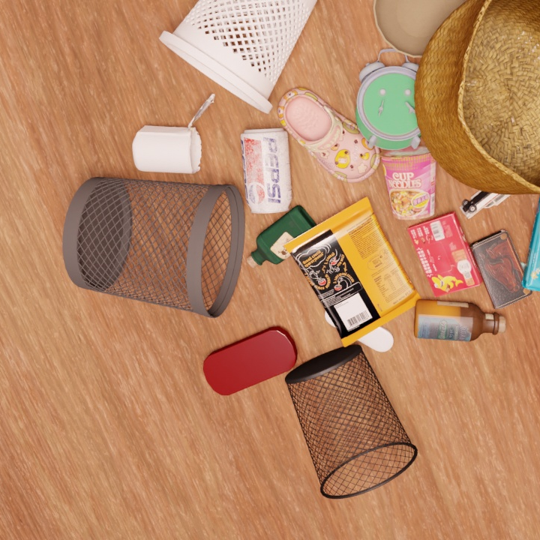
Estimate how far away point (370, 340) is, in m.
1.234
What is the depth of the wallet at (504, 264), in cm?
118.1
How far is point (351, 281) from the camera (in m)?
1.168
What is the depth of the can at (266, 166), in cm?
115.5
